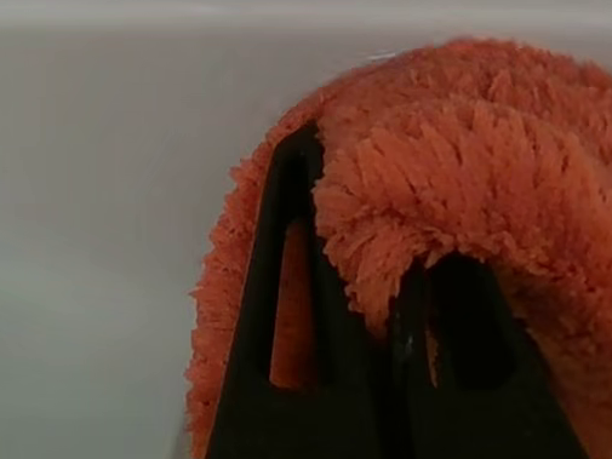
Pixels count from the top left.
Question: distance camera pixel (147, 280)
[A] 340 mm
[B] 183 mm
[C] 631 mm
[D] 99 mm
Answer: [B]

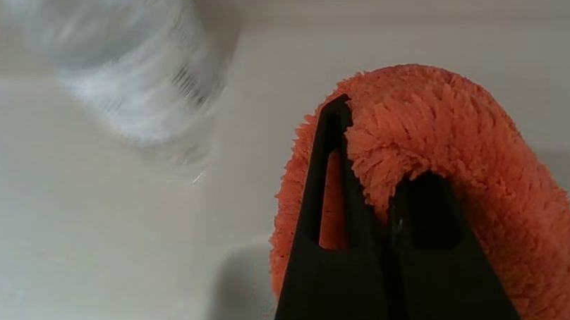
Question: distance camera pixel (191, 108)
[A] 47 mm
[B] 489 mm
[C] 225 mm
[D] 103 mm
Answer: [C]

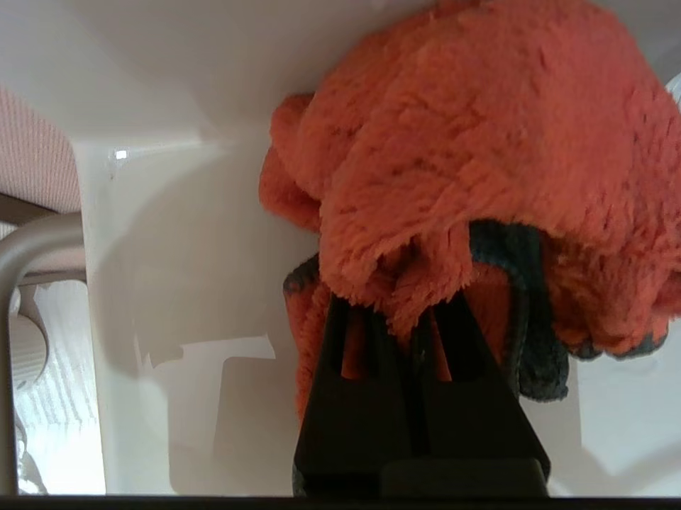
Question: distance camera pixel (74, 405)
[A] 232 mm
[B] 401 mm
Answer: [B]

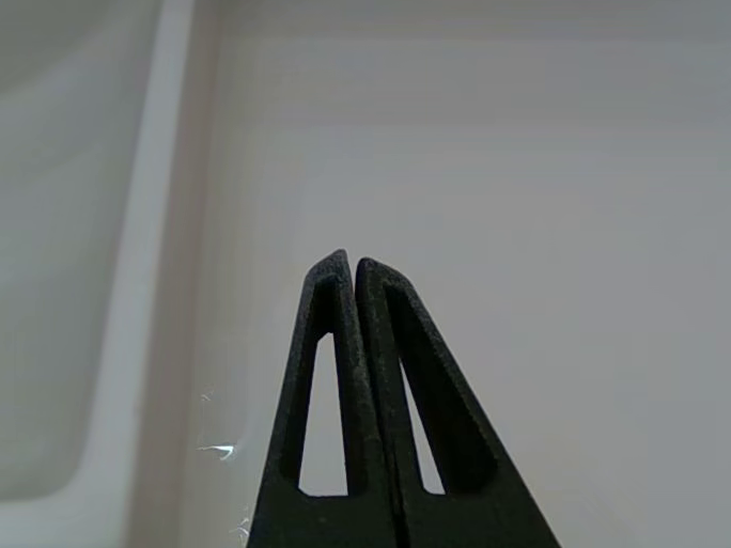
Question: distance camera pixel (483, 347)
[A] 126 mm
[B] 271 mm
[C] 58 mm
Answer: [B]

